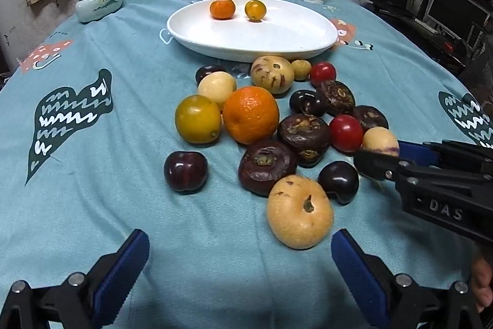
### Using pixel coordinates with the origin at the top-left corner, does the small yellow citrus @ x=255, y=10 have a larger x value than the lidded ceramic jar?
Yes

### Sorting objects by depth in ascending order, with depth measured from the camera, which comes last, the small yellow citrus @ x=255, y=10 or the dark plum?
The small yellow citrus

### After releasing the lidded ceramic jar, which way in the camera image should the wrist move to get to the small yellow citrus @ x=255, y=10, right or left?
Right

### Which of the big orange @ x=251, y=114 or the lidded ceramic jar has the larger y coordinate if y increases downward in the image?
The big orange

